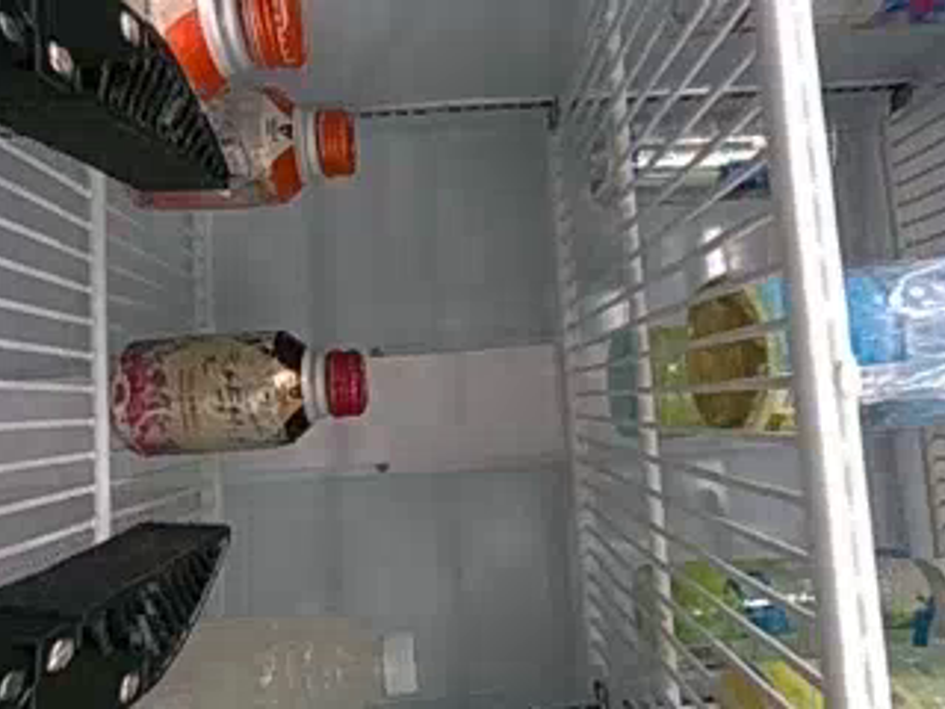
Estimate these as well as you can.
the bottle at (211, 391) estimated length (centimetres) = 12.8
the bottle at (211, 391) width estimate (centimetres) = 5.9
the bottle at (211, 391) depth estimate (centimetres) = 32.6
